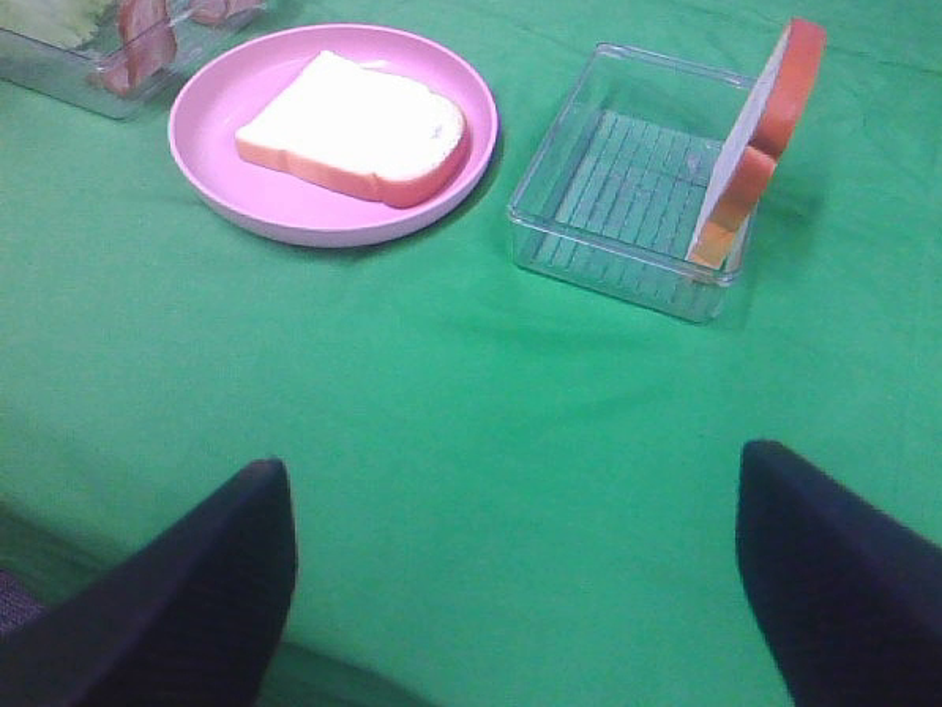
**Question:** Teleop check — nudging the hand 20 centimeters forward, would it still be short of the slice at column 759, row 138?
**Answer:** Yep

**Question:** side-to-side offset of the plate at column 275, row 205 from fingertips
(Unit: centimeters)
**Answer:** Left: 13.3 centimeters

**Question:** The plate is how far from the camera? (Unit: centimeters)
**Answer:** 48.7 centimeters

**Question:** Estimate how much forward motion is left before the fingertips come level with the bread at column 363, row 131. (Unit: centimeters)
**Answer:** 40.5 centimeters

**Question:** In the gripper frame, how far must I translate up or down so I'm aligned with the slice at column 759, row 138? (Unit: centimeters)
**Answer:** Up: 0.6 centimeters

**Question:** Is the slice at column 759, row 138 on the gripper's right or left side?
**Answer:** Right

